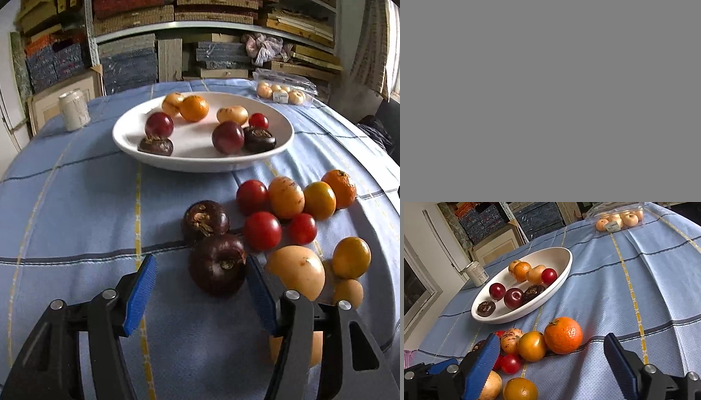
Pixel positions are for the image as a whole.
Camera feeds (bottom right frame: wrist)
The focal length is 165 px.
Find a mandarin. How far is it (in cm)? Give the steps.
Pixel: (563, 335)
Opposite edges: (545, 343), (581, 328)
Size in pixels = sqrt((581 - 545)^2 + (343 - 328)^2) = 39 px
Physical size ≈ 4.6 cm
Distance = focal length * physical size / size in pixels = 165 * 4.6 / 39 = 19.5 cm
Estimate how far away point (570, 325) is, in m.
0.184
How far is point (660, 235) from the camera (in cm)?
28.5
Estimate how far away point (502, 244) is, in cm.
144.0
